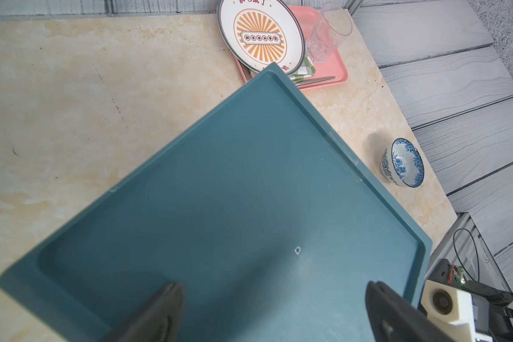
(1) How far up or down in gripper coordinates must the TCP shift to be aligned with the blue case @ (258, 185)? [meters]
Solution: Up by 0.021 meters.
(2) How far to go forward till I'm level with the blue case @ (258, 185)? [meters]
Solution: About 0.053 meters.
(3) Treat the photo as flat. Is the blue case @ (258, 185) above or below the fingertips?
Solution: Above.
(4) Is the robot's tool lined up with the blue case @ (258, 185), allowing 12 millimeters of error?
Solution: No.
